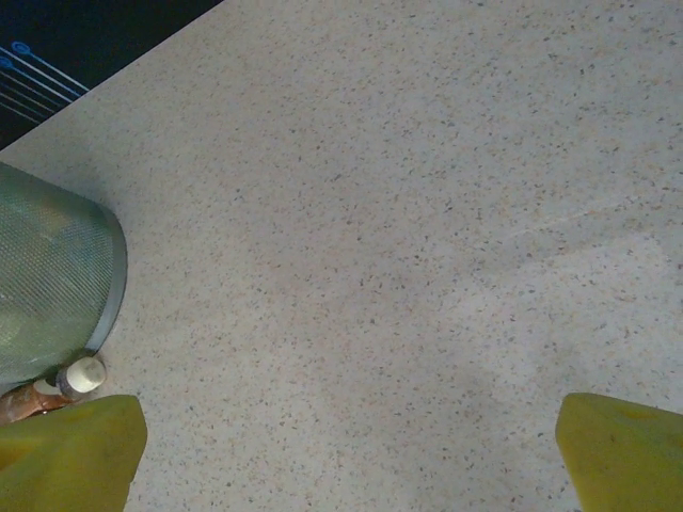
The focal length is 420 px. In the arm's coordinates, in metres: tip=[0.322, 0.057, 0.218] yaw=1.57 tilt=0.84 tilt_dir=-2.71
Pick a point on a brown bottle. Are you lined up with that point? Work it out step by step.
Brown bottle: pixel (81, 378)
Going straight down, the gripper lands at: (483, 393)
Gap right in the picture: about -0.372 m
Gap up in the picture: about 0.013 m
Picture right, in the arm's axes = (cos(yaw), sin(yaw)) = (cos(1.57), sin(1.57)) = (0.001, 1.000)
Picture up, in the arm's axes = (-sin(yaw), cos(yaw)) = (-1.000, 0.001)
Move = gap right * picture right + gap up * picture up = -0.372 * (0.001, 1.000) + 0.013 * (-1.000, 0.001) = (-0.013, -0.372) m
Goal = tip + move = (0.322, 0.057) + (-0.013, -0.372) = (0.309, -0.315) m
Length of the move = sqrt((-0.013)^2 + (-0.372)^2) = 0.372 m
Lined up (within 0.02 m)? 0.372 >= 0.02, so no
